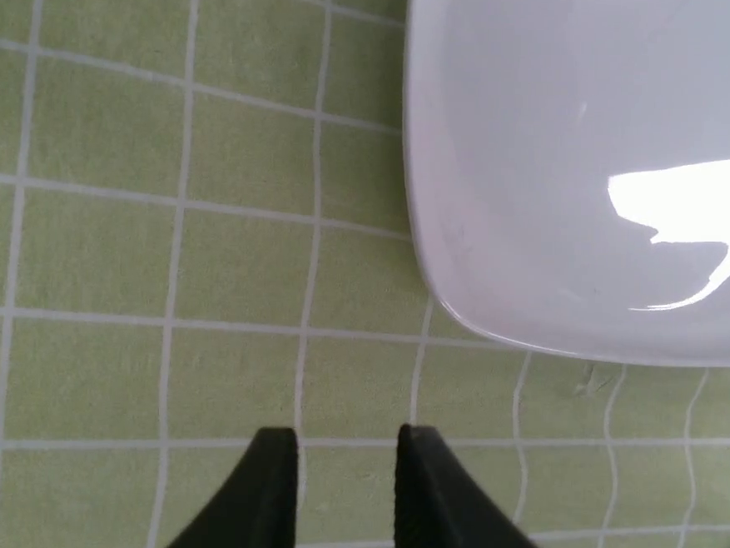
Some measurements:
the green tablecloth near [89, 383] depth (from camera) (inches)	9
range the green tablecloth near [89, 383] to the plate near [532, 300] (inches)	7
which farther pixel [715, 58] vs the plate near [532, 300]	pixel [715, 58]
